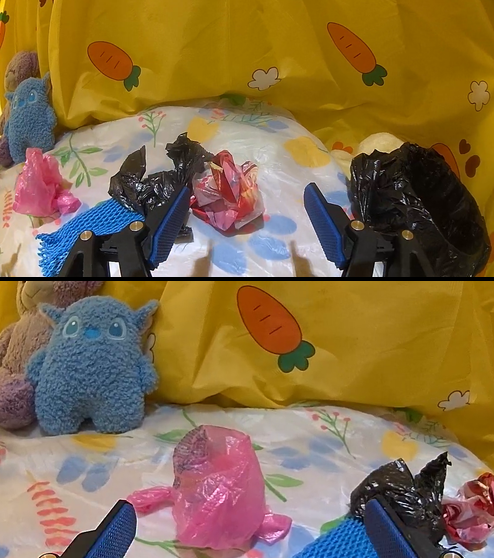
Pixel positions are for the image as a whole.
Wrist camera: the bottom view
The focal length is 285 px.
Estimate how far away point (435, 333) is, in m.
0.345
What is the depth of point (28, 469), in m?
0.250
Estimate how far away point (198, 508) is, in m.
0.182
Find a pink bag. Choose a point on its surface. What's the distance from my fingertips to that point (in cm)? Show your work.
Where the fingertips would meet: pixel (249, 497), depth ≈ 13.1 cm
Pink bag: pixel (219, 495), depth ≈ 18.8 cm
Forward = object depth - fingertip depth = 18.8 - 13.1 = 5.7 cm
Right of the fingertips ≈ -2.1 cm
Down from the fingertips ≈ 1.4 cm
Straight-line distance = sqrt(forward^2 + right^2 + down^2) = sqrt(5.7^2 + (-2.1)^2 + 1.4^2) = 6.2 cm
